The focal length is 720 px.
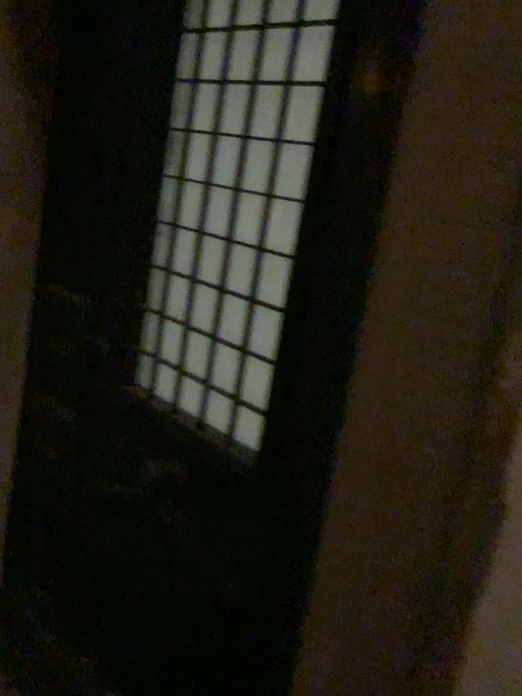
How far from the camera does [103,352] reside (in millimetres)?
1728

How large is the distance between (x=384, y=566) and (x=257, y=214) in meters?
0.80

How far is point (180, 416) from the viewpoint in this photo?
1.51 m

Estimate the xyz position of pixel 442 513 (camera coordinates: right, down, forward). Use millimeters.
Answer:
(169, 155, 675)

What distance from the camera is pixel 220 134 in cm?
145

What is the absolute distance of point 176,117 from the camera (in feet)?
4.95

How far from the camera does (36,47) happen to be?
1.67 metres

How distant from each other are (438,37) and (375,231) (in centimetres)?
42

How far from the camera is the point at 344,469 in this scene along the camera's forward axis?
78cm

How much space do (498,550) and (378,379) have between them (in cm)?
20

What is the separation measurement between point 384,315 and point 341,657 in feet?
1.24

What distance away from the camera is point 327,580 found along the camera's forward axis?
80 centimetres

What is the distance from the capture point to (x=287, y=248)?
127 cm

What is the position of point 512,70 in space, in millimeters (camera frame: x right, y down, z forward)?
(219, -241, 611)

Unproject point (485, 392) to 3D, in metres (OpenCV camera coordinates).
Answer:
(0.19, 0.04, 0.61)

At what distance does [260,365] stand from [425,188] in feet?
2.38

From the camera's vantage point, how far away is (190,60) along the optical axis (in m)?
1.50
